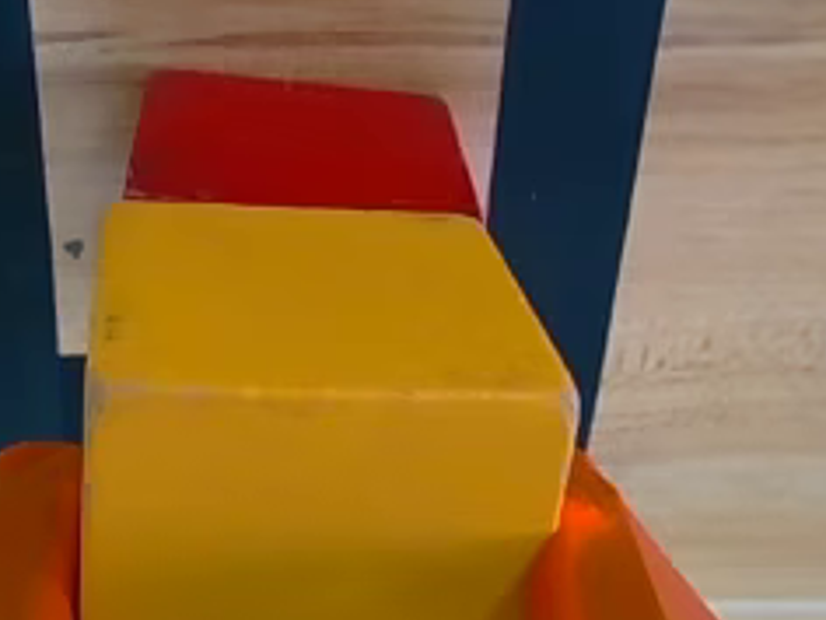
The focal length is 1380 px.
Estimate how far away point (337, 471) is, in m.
0.115
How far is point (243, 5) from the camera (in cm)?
17.8
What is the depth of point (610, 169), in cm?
18.8
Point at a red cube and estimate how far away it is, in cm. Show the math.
Location: (299, 145)
Edges: (137, 134), (459, 152)
Apparent size = sqrt((459 - 137)**2 + (152 - 134)**2) = 323 px
Real size ~ 4.0 cm
Depth = focal length * real size / apparent size = 1380 * 4.0 / 323 = 17.1 cm
